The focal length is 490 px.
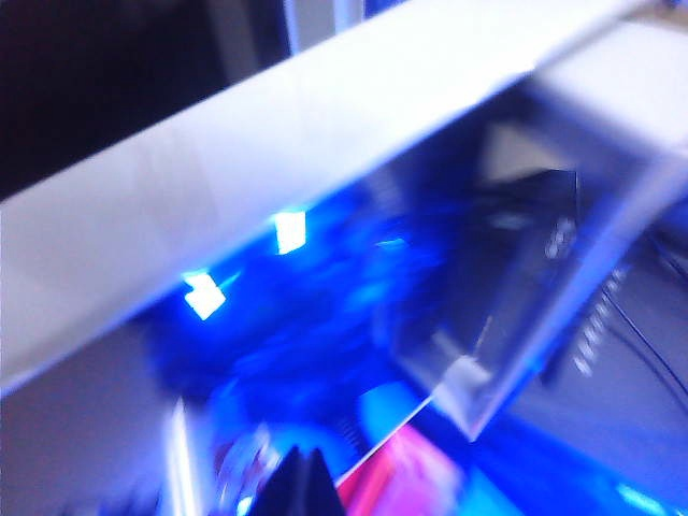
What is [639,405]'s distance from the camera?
543 mm

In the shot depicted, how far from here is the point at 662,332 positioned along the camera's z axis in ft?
1.901

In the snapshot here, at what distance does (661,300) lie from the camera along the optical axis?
23.72 inches

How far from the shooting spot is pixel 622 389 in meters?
0.554

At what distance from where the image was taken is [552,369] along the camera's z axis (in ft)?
1.905

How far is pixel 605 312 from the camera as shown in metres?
0.604

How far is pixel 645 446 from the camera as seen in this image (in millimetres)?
523

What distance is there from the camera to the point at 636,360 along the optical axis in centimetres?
56.7

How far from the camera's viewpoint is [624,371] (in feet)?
1.848
